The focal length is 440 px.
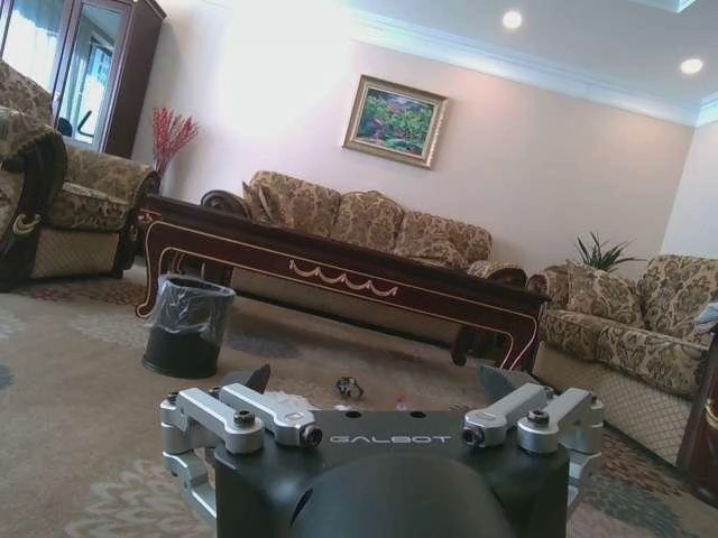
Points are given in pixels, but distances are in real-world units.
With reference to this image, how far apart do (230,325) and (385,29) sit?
3.012 metres

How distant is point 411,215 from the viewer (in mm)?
3579

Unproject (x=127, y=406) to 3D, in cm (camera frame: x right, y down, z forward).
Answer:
(-52.5, 31.3, 101.2)

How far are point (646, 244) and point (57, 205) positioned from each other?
4.281 meters

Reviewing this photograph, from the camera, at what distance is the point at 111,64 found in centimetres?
336.9

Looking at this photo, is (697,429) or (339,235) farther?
(339,235)

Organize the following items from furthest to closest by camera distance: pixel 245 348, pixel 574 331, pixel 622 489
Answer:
pixel 574 331, pixel 245 348, pixel 622 489

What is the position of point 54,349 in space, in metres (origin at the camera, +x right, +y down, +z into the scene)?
(-0.850, 0.220, 1.236)

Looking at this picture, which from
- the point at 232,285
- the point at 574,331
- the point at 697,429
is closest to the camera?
the point at 697,429

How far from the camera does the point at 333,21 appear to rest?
12.340 ft

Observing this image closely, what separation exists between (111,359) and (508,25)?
141.06 inches

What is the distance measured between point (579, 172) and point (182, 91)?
11.541 feet

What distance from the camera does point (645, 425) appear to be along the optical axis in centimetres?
163.7

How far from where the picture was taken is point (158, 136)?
11.775 ft

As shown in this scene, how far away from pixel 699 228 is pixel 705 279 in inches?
60.19

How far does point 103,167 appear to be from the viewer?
2373 millimetres

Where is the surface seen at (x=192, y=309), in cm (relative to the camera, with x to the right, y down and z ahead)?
(-46.1, 10.9, 125.3)

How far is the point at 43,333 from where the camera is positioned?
1336 millimetres

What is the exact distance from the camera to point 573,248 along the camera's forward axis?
380.3 cm

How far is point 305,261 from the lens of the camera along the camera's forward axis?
5.887 feet

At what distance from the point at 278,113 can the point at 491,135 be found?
1.855 m

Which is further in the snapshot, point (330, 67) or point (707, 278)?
point (330, 67)

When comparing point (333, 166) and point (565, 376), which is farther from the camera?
point (333, 166)
